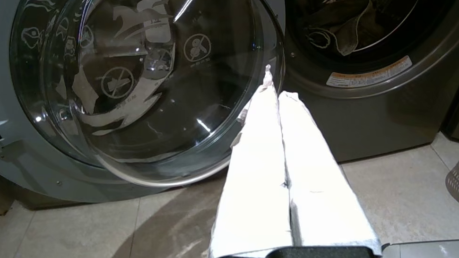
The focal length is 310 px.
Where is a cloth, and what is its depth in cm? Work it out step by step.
Pixel: (344, 29)
Edges: (310, 41), (375, 12)
Size in pixels = √((375 − 310)² + (41 − 12)²) = 71 px
Actual size ≈ 18.1 cm
Depth = focal length × actual size / size in pixels = 310 × 18.1 / 71 = 79.0 cm
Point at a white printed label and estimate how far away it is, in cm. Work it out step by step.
Pixel: (340, 80)
Edges: (326, 84), (411, 65)
Size in pixels = √((411 − 326)² + (84 − 65)²) = 87 px
Actual size ≈ 24.4 cm
Depth = focal length × actual size / size in pixels = 310 × 24.4 / 87 = 86.9 cm
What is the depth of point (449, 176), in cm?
97.0
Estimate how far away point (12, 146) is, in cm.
40.6
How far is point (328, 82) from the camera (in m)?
0.835
